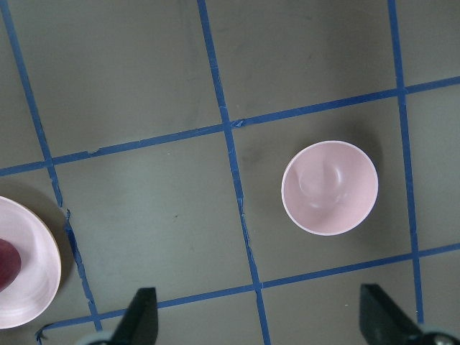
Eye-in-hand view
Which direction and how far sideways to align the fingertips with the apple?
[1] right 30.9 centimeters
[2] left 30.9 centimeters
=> 2
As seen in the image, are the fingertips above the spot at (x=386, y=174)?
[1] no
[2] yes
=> 1
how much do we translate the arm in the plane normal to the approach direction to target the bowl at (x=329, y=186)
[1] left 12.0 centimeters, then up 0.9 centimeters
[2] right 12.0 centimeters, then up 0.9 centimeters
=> 2
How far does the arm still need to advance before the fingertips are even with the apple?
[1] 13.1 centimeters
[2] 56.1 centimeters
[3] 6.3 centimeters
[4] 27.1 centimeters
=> 4
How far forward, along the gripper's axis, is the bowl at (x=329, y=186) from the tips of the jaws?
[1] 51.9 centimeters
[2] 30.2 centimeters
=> 2
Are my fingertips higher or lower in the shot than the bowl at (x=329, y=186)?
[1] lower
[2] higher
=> 1
